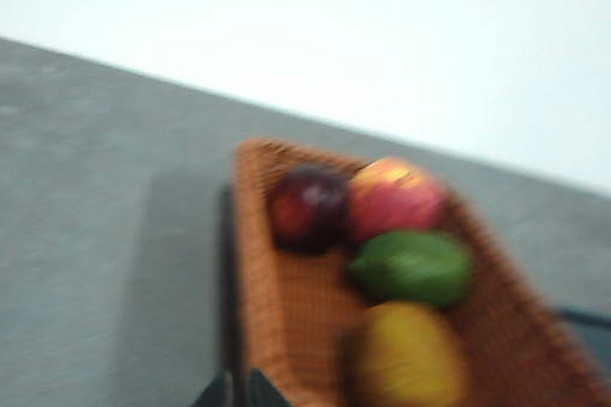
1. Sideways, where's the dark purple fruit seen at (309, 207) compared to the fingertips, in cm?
Just about 4.8cm to the right.
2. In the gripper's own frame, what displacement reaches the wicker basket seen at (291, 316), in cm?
Move the gripper 3.2cm to the right, 8.6cm down and 20.6cm forward.
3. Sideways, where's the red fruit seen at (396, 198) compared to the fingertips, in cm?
Just about 11.2cm to the right.
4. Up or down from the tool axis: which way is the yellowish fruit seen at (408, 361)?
For pointing at the yellowish fruit seen at (408, 361), the required vertical shift in the gripper's own frame is down.
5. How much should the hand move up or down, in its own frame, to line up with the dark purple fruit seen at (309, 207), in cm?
Move the gripper 3.0cm down.
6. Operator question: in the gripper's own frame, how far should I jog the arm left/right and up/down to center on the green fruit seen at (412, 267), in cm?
To line the gripper up with the green fruit seen at (412, 267) in its own frame, it should move 11.2cm to the right and 6.0cm down.
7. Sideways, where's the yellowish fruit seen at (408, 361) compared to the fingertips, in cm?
Just about 8.4cm to the right.
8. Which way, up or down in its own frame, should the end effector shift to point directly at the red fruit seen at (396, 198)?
To aim directly at the red fruit seen at (396, 198), the end effector must shift, in its own frame, down.
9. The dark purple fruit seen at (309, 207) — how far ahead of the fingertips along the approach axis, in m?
I'd say 0.265m.
